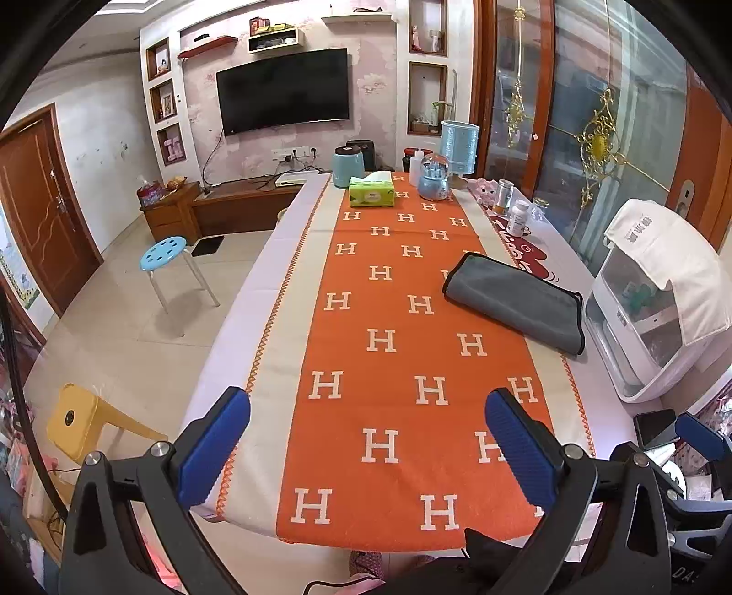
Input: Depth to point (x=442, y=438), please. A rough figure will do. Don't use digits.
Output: Thirty-three centimetres
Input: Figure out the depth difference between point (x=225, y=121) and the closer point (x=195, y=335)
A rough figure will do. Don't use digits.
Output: Thirty-seven centimetres
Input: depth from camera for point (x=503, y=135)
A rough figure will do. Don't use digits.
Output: One hundred eighteen centimetres
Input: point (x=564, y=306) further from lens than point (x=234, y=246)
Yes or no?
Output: No
